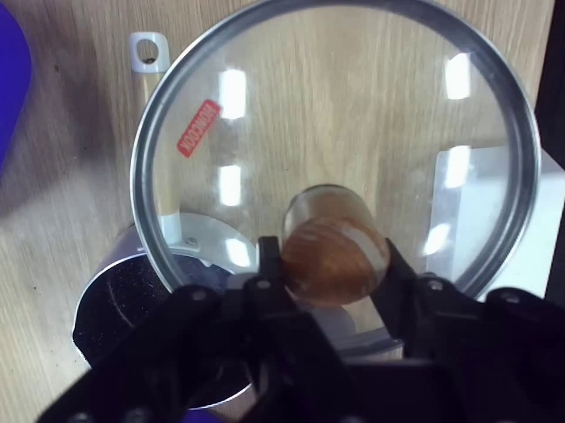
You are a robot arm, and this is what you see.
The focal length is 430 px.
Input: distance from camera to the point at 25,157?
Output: The point at 25,157 sits about 0.369 meters away.
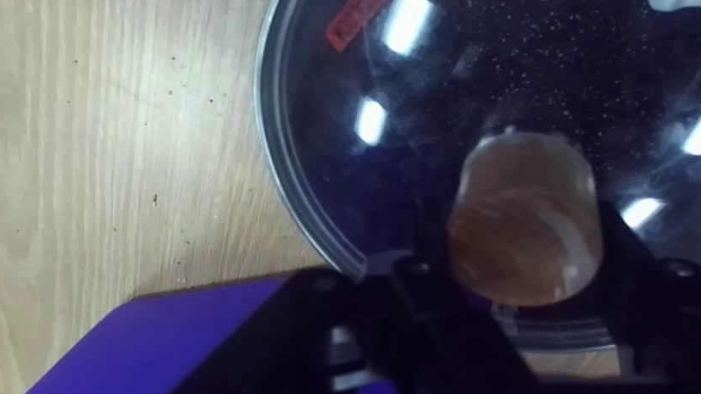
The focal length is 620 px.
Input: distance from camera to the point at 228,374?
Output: The point at 228,374 sits about 0.097 meters away.
